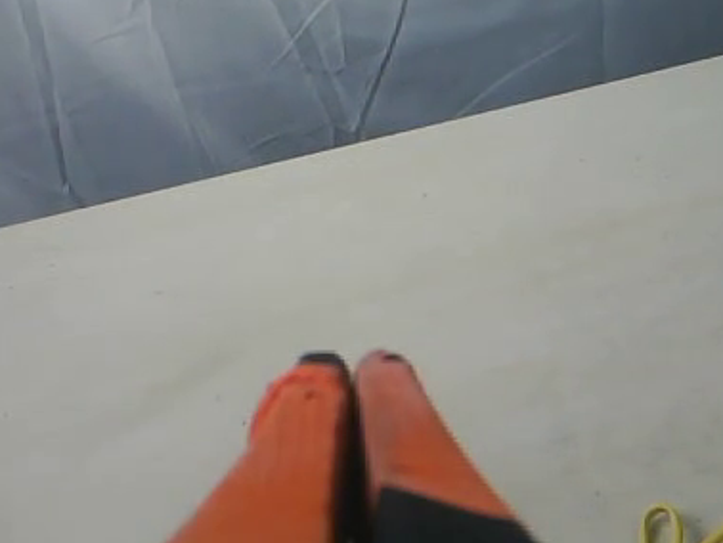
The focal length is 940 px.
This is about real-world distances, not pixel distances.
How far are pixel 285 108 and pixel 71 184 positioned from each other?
8.21 inches

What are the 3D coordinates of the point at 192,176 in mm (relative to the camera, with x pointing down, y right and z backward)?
(-90, -162, -890)

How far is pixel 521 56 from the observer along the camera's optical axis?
86.6cm

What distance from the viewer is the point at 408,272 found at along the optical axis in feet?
2.071

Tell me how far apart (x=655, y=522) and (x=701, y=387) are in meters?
0.094

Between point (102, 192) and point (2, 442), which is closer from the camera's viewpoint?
point (2, 442)

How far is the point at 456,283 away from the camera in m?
0.618

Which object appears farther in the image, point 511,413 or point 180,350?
point 180,350

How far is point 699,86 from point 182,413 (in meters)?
0.474

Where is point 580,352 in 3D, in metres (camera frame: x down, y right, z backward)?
(0.047, 0.128, -0.562)

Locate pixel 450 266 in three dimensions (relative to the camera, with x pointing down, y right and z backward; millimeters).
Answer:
(-3, 59, -631)

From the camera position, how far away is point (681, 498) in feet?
1.595

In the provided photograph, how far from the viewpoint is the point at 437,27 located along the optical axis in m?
0.833

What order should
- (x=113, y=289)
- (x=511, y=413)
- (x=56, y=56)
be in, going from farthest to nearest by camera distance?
(x=56, y=56) → (x=113, y=289) → (x=511, y=413)

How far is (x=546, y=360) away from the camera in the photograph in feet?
1.842

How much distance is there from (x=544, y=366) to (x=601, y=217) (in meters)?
0.141

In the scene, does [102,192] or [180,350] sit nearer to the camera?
[180,350]

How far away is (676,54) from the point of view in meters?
0.900

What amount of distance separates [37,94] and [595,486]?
22.13 inches

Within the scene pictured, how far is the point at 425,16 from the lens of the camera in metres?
0.824

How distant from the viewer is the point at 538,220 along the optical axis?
652 millimetres

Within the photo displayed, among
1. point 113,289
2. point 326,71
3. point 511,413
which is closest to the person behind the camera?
point 511,413

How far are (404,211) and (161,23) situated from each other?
28.3cm
